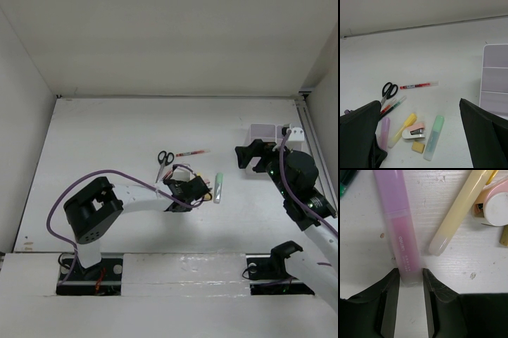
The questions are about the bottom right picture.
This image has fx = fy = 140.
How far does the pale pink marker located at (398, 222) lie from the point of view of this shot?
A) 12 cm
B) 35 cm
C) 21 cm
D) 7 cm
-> A) 12 cm
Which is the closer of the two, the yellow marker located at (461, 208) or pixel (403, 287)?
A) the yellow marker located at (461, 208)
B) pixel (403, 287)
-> A) the yellow marker located at (461, 208)
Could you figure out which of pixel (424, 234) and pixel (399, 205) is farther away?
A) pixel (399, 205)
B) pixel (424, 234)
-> B) pixel (424, 234)
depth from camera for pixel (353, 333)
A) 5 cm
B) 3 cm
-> A) 5 cm
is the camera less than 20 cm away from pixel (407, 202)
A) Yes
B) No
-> A) Yes
